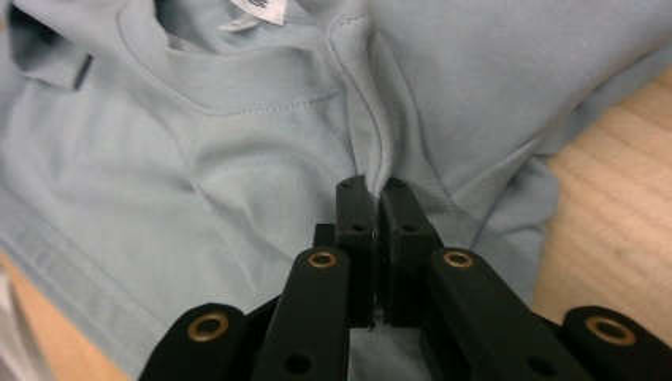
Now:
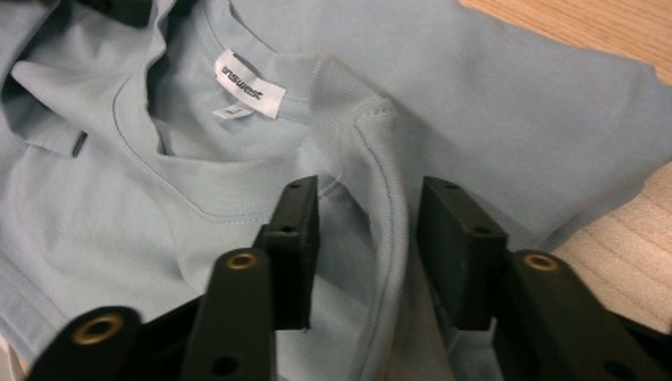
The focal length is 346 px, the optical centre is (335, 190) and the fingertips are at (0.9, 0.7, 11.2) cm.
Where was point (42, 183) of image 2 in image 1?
[44, 118]
